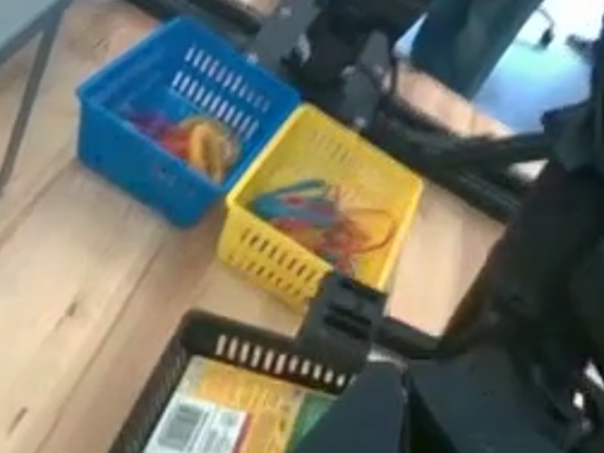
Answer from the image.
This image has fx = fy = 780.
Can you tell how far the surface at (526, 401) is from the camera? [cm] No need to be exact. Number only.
30
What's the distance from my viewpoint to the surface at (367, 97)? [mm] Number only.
707
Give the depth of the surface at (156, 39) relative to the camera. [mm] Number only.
579
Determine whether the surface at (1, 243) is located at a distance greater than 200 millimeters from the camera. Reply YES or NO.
YES.
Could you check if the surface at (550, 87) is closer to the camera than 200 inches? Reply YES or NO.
YES.
